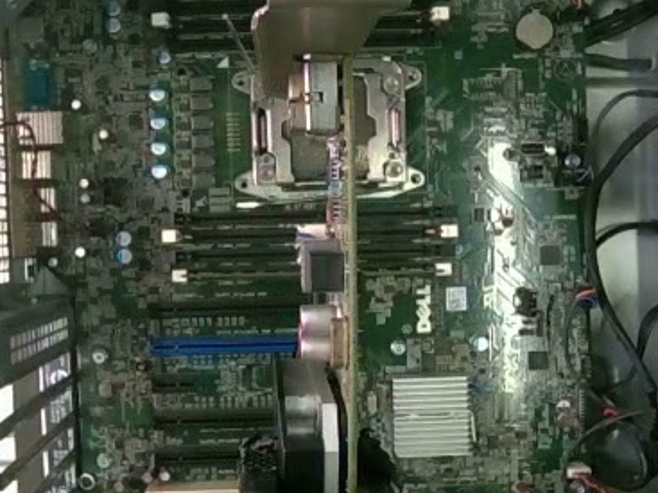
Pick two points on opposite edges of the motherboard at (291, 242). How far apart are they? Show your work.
Actual size ≈ 29.3 cm
Endpoints: (43, 253), (579, 231)
Size in the image = √((579 − 43)² + (253 − 231)²) = 536 px
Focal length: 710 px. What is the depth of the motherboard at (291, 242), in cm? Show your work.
Depth = focal length × actual size / size in the image = 710 × 29.3 / 536 = 38.8 cm
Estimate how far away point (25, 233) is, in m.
0.368
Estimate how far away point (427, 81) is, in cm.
38.6
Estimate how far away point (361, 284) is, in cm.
38.9
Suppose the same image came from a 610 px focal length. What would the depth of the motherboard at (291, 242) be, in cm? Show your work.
Depth = focal length × actual size / size in the image = 610 × 29.3 / 536 = 33.3 cm
